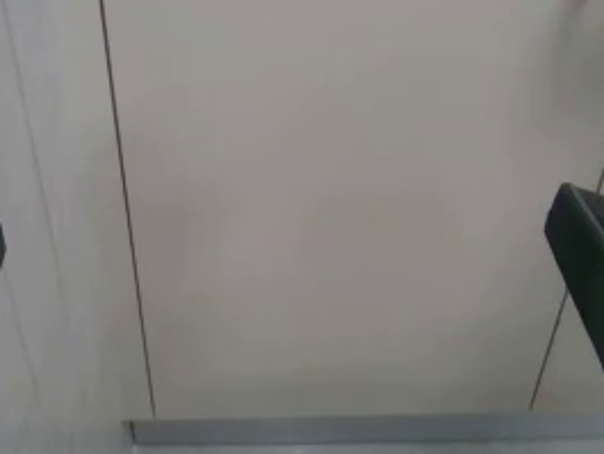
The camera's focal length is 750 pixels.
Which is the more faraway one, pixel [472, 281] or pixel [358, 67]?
pixel [472, 281]
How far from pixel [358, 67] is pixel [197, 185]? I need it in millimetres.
about 145 millimetres
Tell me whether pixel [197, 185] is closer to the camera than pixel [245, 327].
yes
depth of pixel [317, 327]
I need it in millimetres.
about 653 millimetres
